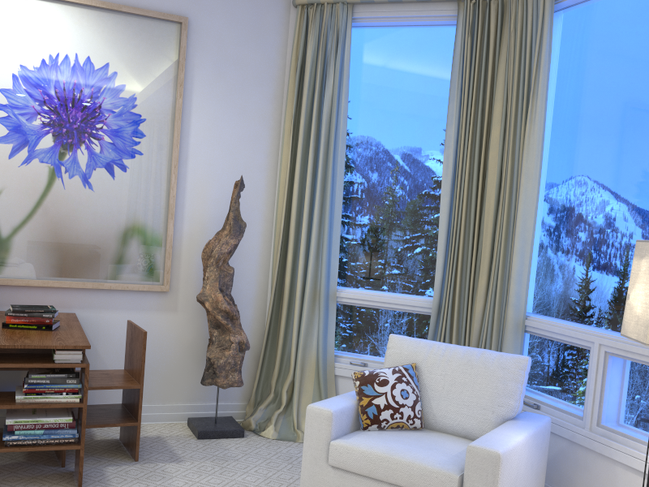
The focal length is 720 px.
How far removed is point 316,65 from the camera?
399cm

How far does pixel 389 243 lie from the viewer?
3.97 metres

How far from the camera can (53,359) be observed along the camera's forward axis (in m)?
2.91

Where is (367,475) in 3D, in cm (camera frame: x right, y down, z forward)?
(16, 87, 266)

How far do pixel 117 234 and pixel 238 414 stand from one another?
4.04ft

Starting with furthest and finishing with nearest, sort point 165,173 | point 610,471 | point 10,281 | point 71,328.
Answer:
point 165,173 → point 10,281 → point 71,328 → point 610,471

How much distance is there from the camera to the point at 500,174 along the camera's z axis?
3582mm

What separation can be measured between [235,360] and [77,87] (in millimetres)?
1614

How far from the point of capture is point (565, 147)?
3.35 m

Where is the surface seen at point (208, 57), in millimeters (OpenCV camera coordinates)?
(-630, -1006, 3930)

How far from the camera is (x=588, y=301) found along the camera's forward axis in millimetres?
3137

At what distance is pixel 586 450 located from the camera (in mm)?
2970

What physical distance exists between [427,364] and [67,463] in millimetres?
1670

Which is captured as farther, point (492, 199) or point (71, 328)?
point (492, 199)

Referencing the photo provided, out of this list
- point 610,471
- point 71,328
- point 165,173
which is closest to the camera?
point 610,471

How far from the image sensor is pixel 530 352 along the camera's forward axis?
3.37 m

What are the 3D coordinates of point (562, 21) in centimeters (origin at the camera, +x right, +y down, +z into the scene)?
(112, -104, 343)

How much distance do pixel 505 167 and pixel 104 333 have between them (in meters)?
2.24

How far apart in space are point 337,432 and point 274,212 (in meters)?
1.65

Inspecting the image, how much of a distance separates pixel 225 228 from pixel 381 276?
899 mm

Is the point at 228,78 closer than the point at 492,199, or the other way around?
the point at 492,199

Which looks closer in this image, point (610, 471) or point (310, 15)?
point (610, 471)

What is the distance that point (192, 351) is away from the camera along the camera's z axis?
157 inches
